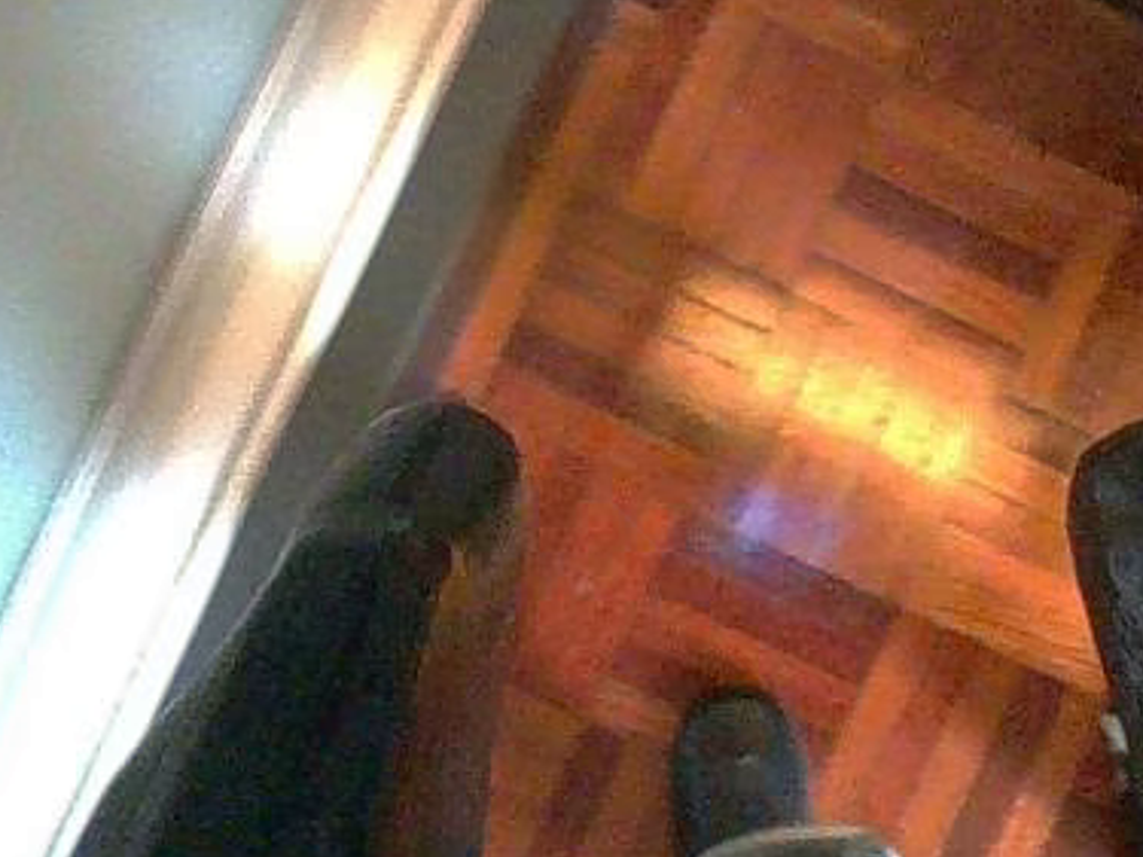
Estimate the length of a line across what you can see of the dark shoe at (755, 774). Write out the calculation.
Actual size ≈ 6.8 cm
Endpoints: (672, 783), (806, 770)
Size in the image = √((806 − 672)² + (783 − 770)²) = 135 px
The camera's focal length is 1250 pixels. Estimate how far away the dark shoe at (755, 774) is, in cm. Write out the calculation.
Distance from the camera = focal length × actual size ÷ size in the image = 1250 × 6.8 ÷ 135 = 63.0 cm
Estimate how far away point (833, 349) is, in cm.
67.5
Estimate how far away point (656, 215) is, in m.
0.67
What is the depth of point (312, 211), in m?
0.56
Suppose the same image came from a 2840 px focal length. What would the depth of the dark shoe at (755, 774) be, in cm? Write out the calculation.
Distance from the camera = focal length × actual size ÷ size in the image = 2840 × 6.8 ÷ 135 = 143.1 cm
